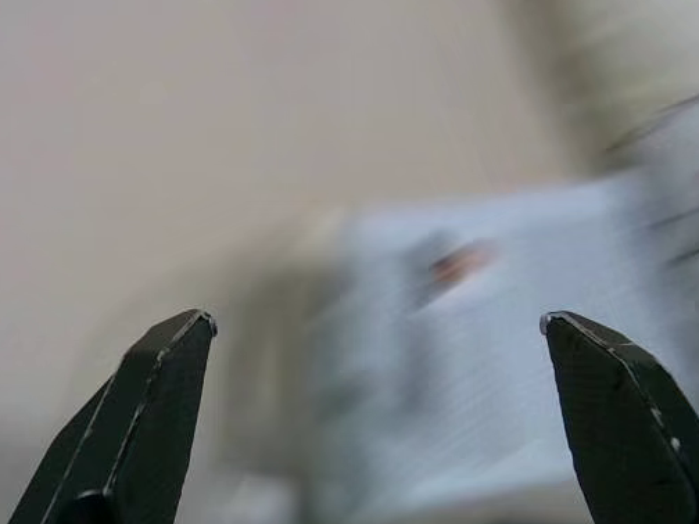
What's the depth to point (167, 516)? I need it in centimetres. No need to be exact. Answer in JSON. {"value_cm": 8}
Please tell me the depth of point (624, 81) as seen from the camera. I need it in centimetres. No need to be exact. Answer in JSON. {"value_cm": 25}
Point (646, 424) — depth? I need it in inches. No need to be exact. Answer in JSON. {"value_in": 3}
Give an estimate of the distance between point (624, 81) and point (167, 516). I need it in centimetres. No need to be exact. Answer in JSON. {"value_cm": 26}
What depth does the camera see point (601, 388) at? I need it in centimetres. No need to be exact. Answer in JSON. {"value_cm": 9}
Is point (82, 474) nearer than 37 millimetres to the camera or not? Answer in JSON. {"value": false}
